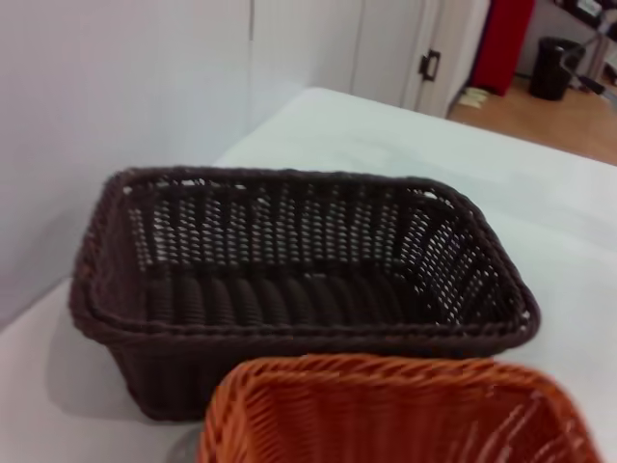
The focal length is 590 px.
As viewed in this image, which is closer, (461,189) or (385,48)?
(461,189)

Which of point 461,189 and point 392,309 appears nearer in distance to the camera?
point 392,309

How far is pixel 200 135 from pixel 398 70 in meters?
1.004

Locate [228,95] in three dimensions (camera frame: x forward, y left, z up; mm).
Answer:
(697, 88, 163)

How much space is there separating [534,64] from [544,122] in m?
0.324

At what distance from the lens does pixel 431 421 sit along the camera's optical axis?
0.351 meters

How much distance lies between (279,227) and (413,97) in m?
1.413

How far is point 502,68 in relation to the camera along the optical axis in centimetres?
257.7

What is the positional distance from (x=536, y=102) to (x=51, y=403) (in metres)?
2.710

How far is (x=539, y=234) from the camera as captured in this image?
0.655 m

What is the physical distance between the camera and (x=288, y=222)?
518mm

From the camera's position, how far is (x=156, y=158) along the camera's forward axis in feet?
1.942

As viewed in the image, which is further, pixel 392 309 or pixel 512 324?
pixel 392 309

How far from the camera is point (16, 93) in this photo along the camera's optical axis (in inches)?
15.91

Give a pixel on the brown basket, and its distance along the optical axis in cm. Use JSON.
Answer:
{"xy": [300, 261], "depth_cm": 52.9}

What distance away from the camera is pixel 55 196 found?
46.8 cm

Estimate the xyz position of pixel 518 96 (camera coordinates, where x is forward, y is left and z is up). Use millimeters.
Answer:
(2741, -999, 635)

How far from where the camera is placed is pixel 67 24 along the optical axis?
428 mm
